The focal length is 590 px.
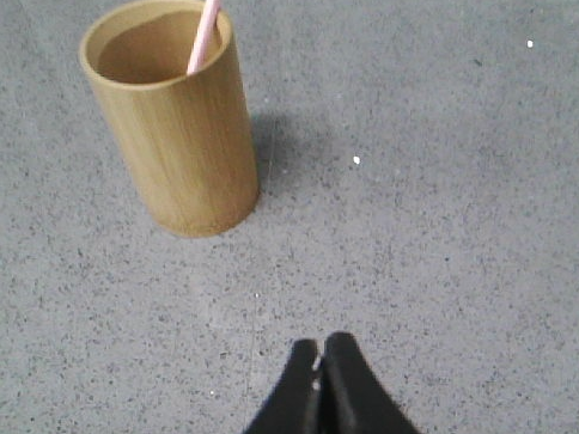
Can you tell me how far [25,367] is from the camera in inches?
13.71

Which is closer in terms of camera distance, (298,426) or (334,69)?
(298,426)

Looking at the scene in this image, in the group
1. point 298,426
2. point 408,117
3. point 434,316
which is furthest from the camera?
point 408,117

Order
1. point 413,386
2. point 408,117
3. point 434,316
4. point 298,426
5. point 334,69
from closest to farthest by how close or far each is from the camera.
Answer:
point 298,426 → point 413,386 → point 434,316 → point 408,117 → point 334,69

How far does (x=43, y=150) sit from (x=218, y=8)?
0.208 meters

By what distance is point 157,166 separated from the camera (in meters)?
0.340

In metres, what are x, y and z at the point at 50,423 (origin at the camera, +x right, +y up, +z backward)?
(-0.128, -0.111, -0.326)

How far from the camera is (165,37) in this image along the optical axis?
0.354 meters

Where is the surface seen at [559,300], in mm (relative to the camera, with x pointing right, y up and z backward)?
(163, -51, -349)

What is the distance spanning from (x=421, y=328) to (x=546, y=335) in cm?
7.1

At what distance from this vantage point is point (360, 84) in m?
0.487

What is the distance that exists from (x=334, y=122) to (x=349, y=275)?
143 mm

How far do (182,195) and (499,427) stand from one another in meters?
0.221

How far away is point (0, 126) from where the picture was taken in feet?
1.579

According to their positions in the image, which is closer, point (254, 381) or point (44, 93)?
point (254, 381)

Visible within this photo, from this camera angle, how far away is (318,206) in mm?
408

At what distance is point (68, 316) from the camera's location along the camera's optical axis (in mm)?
367

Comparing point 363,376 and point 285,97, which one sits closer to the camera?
point 363,376

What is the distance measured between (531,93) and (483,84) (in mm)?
38

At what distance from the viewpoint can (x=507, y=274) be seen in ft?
1.192

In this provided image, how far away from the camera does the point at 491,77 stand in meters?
0.483

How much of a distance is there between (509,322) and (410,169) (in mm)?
133

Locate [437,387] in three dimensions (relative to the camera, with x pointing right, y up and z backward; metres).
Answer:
(0.081, -0.094, -0.321)
